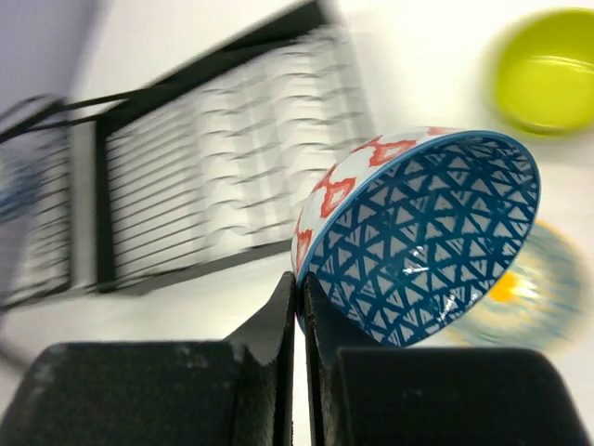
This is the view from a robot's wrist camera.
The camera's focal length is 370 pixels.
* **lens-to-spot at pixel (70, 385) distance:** 1.2in
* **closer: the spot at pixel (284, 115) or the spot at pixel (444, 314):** the spot at pixel (444, 314)
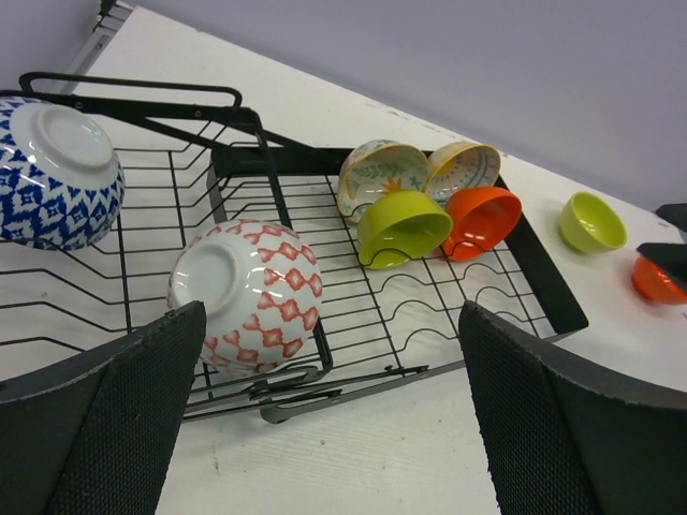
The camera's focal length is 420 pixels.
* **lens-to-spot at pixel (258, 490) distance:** 13.8in
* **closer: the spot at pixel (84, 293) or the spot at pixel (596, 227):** the spot at pixel (84, 293)
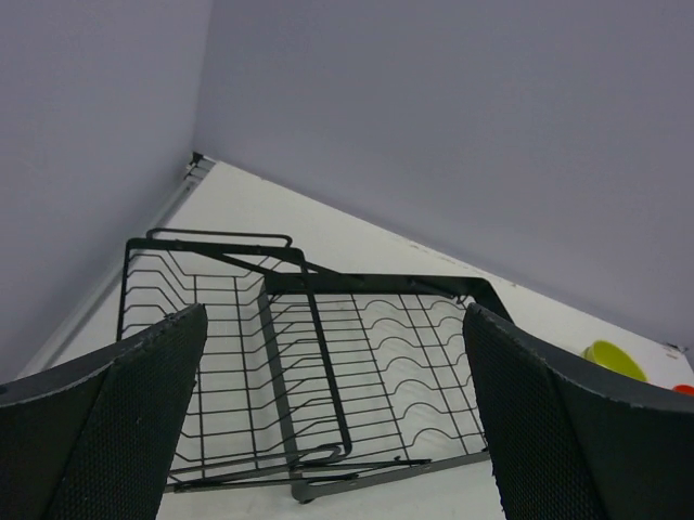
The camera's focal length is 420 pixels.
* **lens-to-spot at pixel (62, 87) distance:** 15.2in
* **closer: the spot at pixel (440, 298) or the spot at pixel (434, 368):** the spot at pixel (434, 368)
